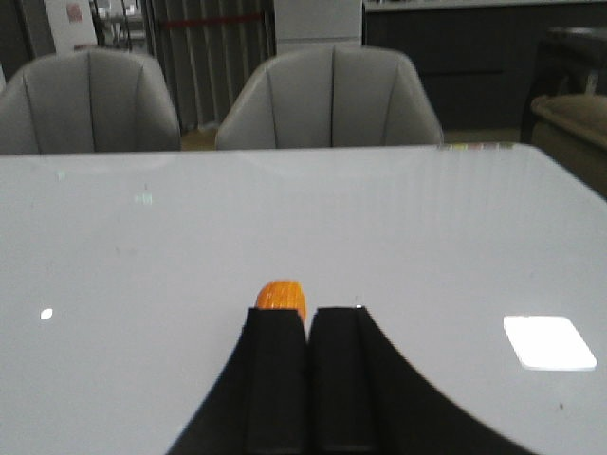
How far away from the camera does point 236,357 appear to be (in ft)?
0.299

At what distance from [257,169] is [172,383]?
19.73 inches

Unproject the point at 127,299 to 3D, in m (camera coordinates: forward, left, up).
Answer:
(0.470, 0.173, -0.083)

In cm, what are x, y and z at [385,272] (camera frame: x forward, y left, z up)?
(49.6, -9.0, -5.9)

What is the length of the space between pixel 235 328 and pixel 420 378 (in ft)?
1.163

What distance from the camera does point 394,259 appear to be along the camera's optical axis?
20.45 inches

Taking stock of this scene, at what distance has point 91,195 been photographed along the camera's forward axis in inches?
29.01

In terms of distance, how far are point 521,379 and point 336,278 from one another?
196 mm

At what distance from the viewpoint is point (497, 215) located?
611 millimetres

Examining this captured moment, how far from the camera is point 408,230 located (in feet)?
1.905

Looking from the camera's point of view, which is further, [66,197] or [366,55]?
[366,55]

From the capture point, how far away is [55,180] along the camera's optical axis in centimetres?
80.3

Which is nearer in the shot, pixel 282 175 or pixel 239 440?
pixel 239 440

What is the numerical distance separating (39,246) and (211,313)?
0.934ft

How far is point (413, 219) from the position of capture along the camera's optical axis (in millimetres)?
611

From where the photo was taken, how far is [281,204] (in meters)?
0.675

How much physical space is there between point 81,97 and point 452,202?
1010 mm

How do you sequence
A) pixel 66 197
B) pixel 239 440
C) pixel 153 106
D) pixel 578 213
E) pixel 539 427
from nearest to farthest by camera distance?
pixel 239 440 → pixel 539 427 → pixel 578 213 → pixel 66 197 → pixel 153 106

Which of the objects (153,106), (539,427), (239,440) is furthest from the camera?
(153,106)

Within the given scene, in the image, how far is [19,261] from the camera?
0.553 m

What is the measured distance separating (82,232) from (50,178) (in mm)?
261

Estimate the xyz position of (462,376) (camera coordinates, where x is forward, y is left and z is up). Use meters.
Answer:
(0.359, -0.124, -0.122)

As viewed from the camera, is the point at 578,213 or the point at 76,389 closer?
the point at 76,389
